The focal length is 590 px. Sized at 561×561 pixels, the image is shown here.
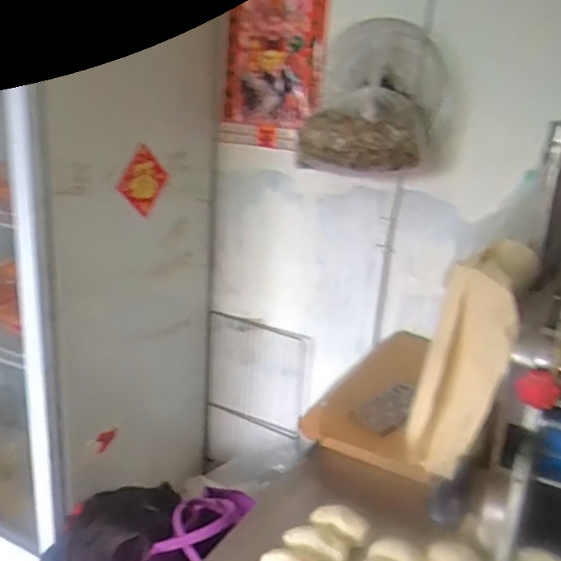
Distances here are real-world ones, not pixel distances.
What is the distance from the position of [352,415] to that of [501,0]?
75.2cm

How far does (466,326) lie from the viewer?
0.778m

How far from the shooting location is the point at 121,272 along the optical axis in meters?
1.275

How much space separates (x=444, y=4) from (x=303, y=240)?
0.572m

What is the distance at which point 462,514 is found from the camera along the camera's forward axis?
0.858 m

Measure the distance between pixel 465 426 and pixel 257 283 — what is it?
0.792 meters

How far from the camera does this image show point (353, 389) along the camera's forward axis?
106.6cm

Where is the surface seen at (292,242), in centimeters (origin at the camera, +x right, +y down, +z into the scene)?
(2.9, -9.2, 142.8)

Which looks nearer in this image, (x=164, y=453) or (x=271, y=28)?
(x=271, y=28)

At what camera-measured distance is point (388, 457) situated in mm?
995

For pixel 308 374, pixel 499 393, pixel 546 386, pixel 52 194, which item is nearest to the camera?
pixel 546 386

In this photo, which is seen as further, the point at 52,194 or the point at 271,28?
the point at 271,28

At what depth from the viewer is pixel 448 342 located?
2.615ft

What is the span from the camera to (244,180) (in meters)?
1.451

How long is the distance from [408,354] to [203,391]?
0.736 meters

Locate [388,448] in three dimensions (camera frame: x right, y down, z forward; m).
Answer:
(0.183, 0.284, 1.007)

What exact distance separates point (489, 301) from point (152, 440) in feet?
3.307

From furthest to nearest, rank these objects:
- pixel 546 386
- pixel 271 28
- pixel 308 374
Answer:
pixel 308 374 > pixel 271 28 > pixel 546 386

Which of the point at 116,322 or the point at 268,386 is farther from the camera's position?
the point at 268,386

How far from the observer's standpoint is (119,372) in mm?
1341

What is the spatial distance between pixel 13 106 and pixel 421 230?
31.91 inches

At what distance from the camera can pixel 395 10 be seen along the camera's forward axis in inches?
46.00

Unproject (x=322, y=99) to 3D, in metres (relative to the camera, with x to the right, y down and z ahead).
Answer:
(0.090, -0.387, 1.272)
